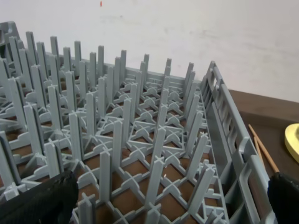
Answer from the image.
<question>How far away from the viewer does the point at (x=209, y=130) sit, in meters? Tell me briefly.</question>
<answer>The point at (x=209, y=130) has a depth from the camera of 0.376 meters.</answer>
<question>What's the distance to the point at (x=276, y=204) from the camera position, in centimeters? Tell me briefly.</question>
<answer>The depth of the point at (x=276, y=204) is 8.2 centimeters.</answer>
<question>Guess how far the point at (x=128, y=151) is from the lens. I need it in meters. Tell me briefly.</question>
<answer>The camera sees the point at (x=128, y=151) at a depth of 0.323 meters.</answer>
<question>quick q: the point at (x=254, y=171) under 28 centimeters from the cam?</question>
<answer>Yes.</answer>
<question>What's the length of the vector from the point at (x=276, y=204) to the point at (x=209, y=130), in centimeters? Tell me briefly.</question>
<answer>The distance from the point at (x=276, y=204) to the point at (x=209, y=130) is 30.0 centimeters.</answer>
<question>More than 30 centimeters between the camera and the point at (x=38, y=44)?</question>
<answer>Yes.</answer>
